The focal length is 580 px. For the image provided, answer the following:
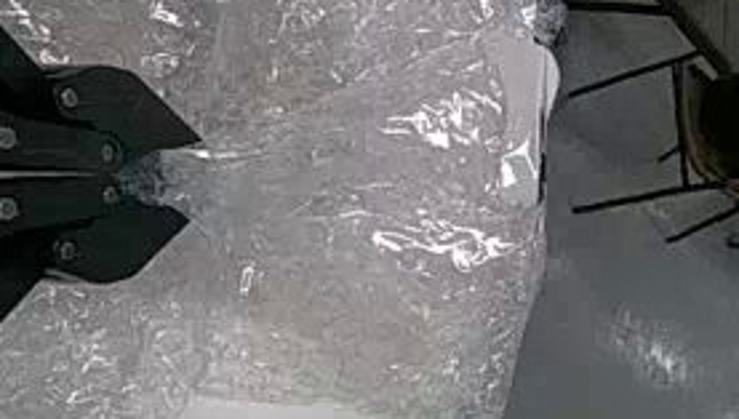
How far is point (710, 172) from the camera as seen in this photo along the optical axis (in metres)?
1.655

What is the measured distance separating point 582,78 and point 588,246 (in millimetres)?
716

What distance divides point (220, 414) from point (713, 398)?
2.325 meters

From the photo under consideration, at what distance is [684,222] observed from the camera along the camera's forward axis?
2344 millimetres

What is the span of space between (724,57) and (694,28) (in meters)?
0.108

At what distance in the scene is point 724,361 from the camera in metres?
2.239

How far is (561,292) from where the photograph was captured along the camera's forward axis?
1879 mm

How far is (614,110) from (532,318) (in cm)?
103.6

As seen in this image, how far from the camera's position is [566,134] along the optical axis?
209.6 cm

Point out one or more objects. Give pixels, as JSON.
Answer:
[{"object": "bubble wrap", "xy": [358, 161]}]

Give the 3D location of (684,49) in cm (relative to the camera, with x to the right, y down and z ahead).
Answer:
(161.1, -81.9, 274.7)

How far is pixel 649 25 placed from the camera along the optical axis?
2.646 metres

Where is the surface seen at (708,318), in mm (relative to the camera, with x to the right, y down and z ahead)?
(1391, 454, 2257)

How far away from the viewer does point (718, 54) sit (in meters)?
1.196

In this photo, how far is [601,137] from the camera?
2200mm
